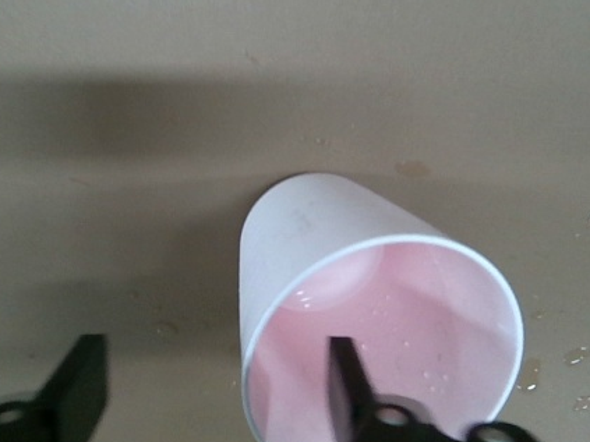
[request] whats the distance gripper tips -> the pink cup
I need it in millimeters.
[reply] 74
